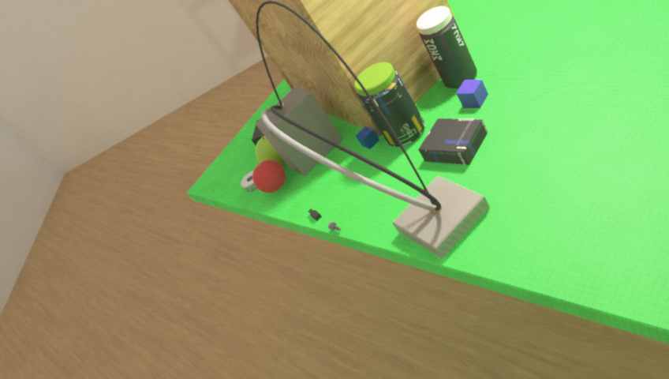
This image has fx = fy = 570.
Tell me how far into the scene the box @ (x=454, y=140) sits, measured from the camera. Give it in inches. 35.4 inches
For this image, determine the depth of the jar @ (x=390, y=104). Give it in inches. 37.1 inches
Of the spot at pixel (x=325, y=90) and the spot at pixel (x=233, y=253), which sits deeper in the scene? the spot at pixel (x=233, y=253)
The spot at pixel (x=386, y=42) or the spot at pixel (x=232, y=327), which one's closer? the spot at pixel (x=386, y=42)
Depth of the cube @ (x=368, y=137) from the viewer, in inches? 40.9 inches
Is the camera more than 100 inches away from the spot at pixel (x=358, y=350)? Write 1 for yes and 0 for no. 0
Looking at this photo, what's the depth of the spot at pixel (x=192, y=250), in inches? 100.9 inches
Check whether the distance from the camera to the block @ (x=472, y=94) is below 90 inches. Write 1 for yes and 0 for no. 1
